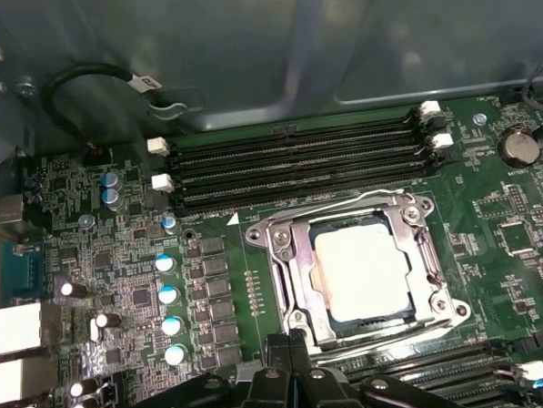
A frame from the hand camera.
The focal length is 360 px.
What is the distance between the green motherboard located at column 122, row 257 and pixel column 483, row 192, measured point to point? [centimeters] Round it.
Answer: 20 cm
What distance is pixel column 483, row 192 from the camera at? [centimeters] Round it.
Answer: 20 cm
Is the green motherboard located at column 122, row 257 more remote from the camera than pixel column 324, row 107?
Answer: no
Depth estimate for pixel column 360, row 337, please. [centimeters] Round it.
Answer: 17 cm
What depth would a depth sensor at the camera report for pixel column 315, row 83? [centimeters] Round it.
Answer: 18 cm
